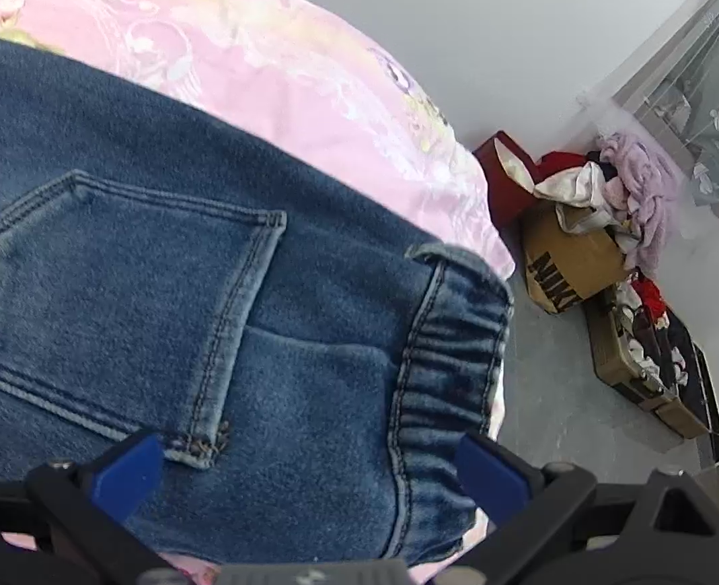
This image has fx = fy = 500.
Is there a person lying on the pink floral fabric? No, there isn't.
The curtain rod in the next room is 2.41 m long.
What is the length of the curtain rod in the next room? The curtain rod is 2.41 m long.
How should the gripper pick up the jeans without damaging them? Pinch a fold of the denim firmly and lift slowly so the fabric doesn't snag or stretch.
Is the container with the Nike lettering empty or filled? It is filled, with fabric items piled up over its top.
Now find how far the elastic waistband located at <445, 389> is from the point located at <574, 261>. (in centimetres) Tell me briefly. Around 154.1 cm, point to point.
